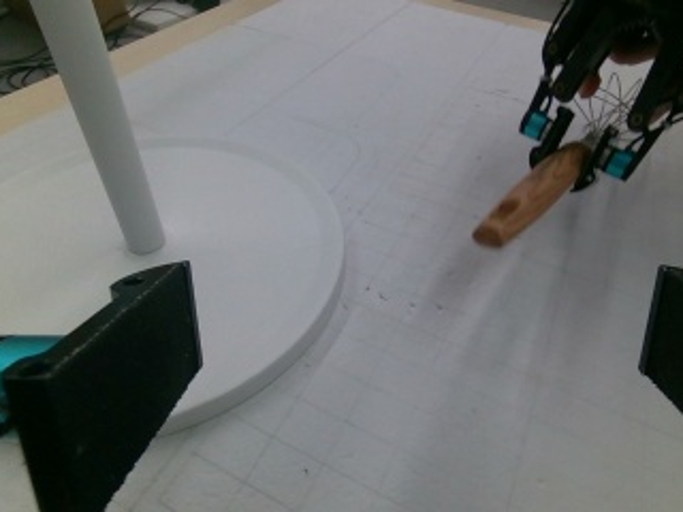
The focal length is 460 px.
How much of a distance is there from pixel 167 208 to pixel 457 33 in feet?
1.34

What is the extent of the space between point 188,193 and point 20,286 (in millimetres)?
99

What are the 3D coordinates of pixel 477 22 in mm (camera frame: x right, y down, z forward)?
(164, -283, 548)

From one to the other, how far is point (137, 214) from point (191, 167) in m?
0.08

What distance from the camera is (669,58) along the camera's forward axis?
21.9cm

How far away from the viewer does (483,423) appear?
7.77 inches

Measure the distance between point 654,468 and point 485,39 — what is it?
18.53 inches

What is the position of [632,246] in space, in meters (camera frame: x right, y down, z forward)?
(0.184, -0.006, 0.279)

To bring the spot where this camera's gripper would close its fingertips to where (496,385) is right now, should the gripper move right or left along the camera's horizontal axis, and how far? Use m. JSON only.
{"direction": "right", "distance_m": 0.054}

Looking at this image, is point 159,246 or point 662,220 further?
point 662,220

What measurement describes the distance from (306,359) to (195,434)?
2.20 inches

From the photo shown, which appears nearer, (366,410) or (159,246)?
(366,410)

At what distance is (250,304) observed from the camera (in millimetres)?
228

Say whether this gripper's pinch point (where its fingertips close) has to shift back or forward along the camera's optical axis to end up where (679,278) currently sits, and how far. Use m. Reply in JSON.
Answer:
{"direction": "back", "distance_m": 0.038}

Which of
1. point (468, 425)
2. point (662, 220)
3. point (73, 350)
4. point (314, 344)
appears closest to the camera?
point (73, 350)

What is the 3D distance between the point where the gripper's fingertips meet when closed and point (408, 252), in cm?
16.0

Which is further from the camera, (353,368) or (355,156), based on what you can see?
(355,156)

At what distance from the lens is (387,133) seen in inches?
14.25

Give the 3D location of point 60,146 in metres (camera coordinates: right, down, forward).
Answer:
(-0.194, -0.076, 0.334)

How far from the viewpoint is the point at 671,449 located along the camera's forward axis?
0.623 feet

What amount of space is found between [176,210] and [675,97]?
275 mm

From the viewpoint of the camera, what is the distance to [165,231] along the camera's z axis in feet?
0.86

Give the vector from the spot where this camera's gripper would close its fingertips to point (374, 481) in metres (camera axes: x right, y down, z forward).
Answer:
(-0.005, 0.081, 0.068)

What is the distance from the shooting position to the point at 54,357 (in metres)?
0.06

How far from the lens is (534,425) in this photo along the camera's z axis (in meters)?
0.20

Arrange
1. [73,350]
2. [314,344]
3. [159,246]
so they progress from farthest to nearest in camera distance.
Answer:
1. [159,246]
2. [314,344]
3. [73,350]

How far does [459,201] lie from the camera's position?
1.000 feet
